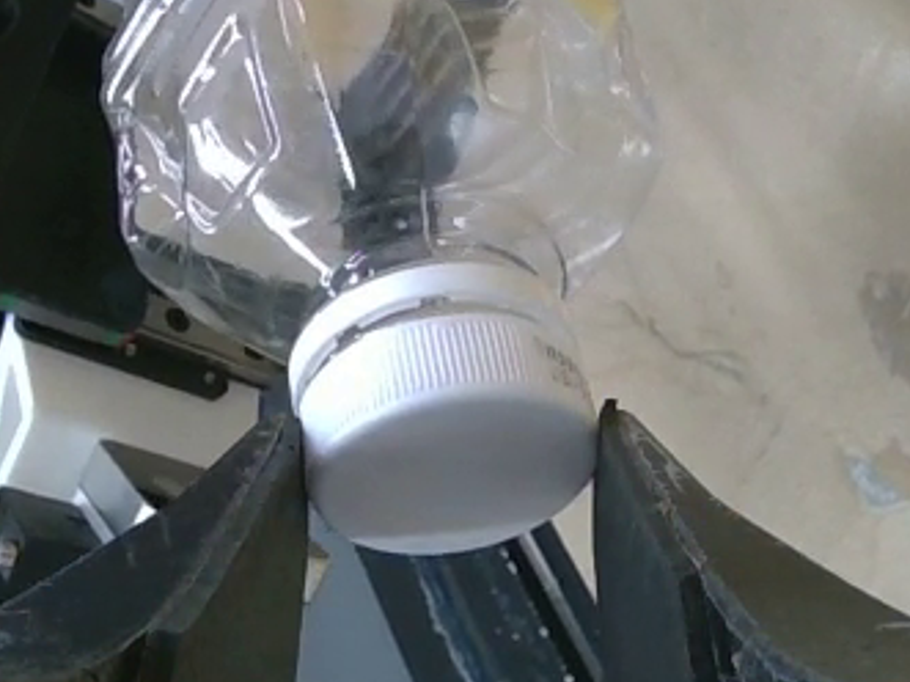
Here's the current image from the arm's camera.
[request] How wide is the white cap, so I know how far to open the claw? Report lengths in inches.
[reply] 1.4 inches
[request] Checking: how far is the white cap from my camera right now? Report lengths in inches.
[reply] 5.3 inches
